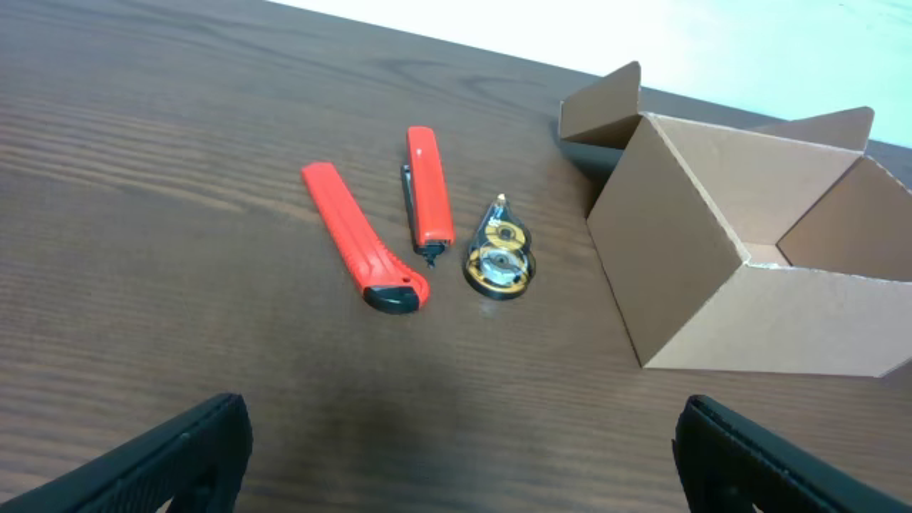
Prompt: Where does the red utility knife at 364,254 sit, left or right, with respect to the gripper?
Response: From what I can see, left.

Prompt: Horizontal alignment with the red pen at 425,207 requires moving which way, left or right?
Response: That's left.

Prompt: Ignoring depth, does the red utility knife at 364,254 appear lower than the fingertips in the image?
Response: No.

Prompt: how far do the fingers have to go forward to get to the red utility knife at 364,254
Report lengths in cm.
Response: 18 cm from the fingertips.

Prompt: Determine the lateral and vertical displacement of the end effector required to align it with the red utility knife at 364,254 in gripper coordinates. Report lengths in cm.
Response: Shift 6 cm to the left and 5 cm down.

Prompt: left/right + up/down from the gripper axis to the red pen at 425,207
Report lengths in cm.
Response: To center the red pen at 425,207 on the tool axis, the gripper moves 2 cm to the left and 3 cm down.

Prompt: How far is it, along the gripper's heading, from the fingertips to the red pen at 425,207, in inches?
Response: It's 8 in.

